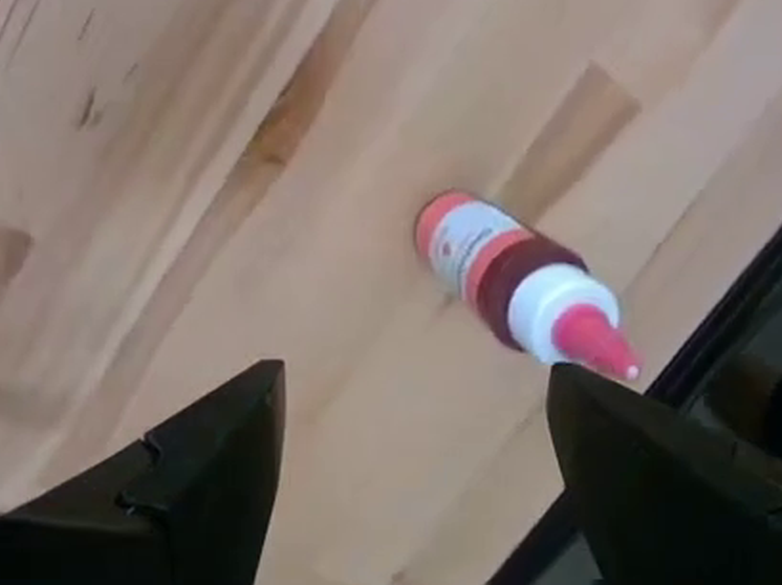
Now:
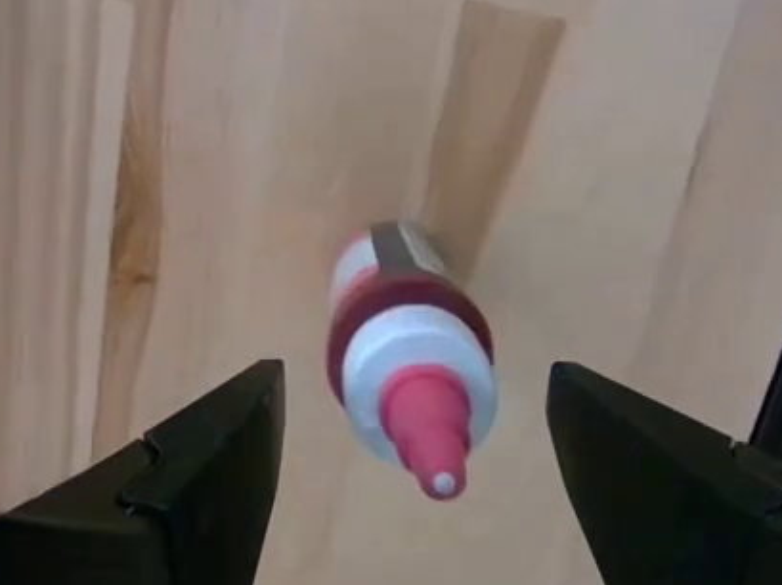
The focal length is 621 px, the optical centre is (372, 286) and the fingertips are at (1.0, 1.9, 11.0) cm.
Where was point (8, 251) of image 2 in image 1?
[171, 88]
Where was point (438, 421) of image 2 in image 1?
[615, 344]
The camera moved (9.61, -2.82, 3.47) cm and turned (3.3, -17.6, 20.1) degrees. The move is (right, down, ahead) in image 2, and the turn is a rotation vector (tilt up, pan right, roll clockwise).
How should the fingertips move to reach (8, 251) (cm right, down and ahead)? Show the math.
Same point in image 1: (171, 88)
Lens distortion: small
Without the rotation = (171, 88) rotated by (-3.3, 17.6, -20.1) degrees = (321, 180)
Shift in x = 321 − 8 = 313 px
Pixels from centre = 321 − 372 = -51 px
Depth = (focal length × move right − pixels from centre × move ahead) ÷ shift = (621 × 9.61 − (-51) × 3.47) ÷ 313 = (5967.81 − (-176.97)) ÷ 313 = 6144.78 ÷ 313 = 19.6 cm
Right of the camera = (x − centre x) × depth ÷ focal length = (8 − 372) × 19.6 ÷ 621 = -11.5 cm
Down from the camera = (y − centre y) × depth ÷ focal length = (251 − 286) × 19.6 ÷ 621 = -1.1 cm
Offset = (right, down, depth) − fingertips = (-11.5, -1.1, 19.6) − (1.0, 1.9, 11.0) = (-12.5, -3.0, 8.6) cm
Between the fingers? no
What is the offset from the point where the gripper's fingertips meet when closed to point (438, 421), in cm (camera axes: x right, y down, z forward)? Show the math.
Same point in image 1: (615, 344)
Lens distortion: small
Without the rotation = (615, 344) rotated by (-3.3, 17.6, -20.1) degrees = (885, 252)
Shift in x = 885 − 438 = 447 px
Pixels from centre = 885 − 372 = 513 px
Depth = (focal length × move right − pixels from centre × move ahead) ÷ shift = (621 × 9.61 − 513 × 3.47) ÷ 447 = (5967.81 − 1780.11) ÷ 447 = 4187.7 ÷ 447 = 9.4 cm
Right of the camera = (x − centre x) × depth ÷ focal length = (438 − 372) × 9.4 ÷ 621 = 1.0 cm
Down from the camera = (y − centre y) × depth ÷ focal length = (421 − 286) × 9.4 ÷ 621 = 2.0 cm
Offset = (right, down, depth) − fingertips = (1.0, 2.0, 9.4) − (1.0, 1.9, 11.0) = (0.0, 0.1, -1.6) cm
Between the fingers? yes
